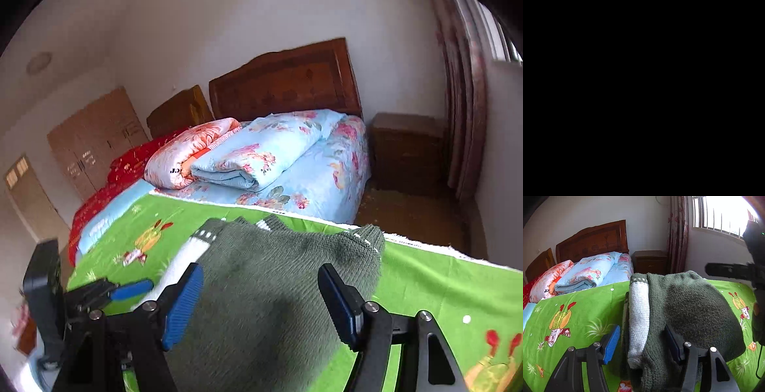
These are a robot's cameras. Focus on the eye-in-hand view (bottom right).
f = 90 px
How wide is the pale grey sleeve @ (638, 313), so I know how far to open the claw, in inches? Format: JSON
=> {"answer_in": 1.0}
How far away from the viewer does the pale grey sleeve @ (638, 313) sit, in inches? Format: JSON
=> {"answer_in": 4.9}
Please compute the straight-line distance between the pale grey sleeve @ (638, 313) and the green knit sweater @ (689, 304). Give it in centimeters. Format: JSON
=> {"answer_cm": 8.0}
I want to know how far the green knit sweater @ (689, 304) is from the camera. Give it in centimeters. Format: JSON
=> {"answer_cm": 13.2}
